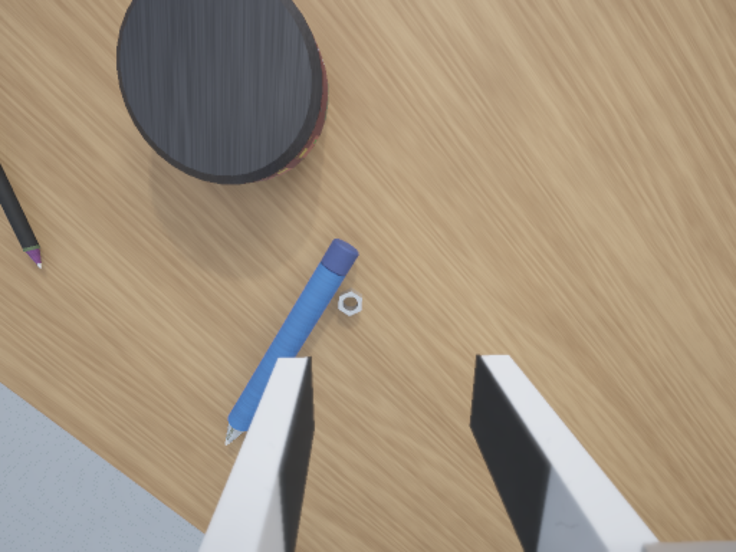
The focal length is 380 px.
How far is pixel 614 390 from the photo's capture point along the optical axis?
0.236 m

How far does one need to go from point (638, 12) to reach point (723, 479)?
0.297m

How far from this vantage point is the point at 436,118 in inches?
7.50

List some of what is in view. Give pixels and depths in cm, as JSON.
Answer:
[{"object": "can", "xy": [223, 85], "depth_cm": 15.4}, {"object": "marker", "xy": [293, 331], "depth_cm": 20.6}, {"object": "nut", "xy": [344, 306], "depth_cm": 21.4}]

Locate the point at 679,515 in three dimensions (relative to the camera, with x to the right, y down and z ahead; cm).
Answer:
(21.9, 16.8, 26.5)

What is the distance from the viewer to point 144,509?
1.140 m

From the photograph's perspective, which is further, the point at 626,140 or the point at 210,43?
the point at 626,140

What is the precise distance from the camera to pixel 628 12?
178 millimetres

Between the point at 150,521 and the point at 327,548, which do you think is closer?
the point at 327,548

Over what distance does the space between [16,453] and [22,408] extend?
15.8 cm

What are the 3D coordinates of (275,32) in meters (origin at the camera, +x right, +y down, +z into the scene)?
(-0.037, -0.096, 0.149)

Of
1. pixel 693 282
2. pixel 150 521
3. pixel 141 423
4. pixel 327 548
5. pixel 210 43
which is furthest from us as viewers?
pixel 150 521

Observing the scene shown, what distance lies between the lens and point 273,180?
0.199 meters

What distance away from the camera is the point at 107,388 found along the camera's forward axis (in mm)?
234

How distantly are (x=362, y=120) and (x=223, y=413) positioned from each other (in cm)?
19.5

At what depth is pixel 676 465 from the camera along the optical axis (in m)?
0.253

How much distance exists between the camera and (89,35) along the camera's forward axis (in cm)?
17.9

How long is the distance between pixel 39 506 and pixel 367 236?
1.532 metres
